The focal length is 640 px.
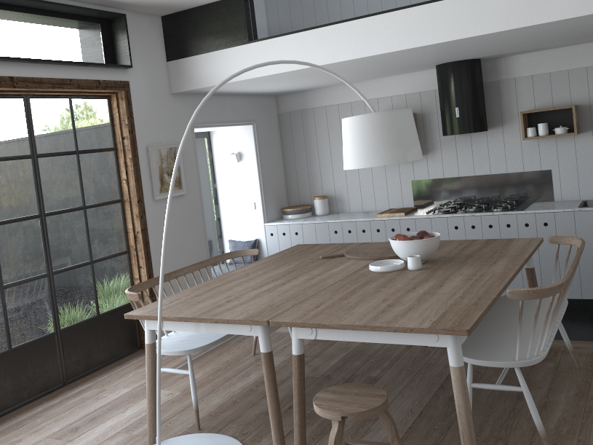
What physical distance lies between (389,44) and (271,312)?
7.90 ft

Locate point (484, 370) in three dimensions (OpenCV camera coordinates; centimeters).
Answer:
(119, 93, 422)

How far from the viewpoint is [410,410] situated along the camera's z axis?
12.3 feet

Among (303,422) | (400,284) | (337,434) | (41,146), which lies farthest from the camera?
(41,146)

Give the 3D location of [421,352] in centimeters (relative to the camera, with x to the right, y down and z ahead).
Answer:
(89, 91, 467)

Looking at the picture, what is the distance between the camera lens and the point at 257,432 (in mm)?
3653

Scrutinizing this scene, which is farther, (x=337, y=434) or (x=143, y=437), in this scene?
(x=143, y=437)

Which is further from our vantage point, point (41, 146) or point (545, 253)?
point (545, 253)

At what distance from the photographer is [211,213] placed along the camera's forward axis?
23.5 feet

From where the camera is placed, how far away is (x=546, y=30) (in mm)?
4536

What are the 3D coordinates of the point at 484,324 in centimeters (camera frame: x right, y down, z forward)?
(103, 56, 364)

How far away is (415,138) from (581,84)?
10.1ft

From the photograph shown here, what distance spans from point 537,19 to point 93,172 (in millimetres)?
3425

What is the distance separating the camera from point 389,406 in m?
3.83

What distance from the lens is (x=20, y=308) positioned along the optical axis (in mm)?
4427

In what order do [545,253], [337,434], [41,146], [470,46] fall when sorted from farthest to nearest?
[545,253]
[470,46]
[41,146]
[337,434]

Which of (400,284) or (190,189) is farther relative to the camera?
(190,189)

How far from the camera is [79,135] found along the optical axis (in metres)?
4.93

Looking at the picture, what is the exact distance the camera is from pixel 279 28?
515 cm

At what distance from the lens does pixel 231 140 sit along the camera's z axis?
7.05 m

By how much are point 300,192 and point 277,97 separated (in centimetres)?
112

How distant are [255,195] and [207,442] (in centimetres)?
376

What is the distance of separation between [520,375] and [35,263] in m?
3.27
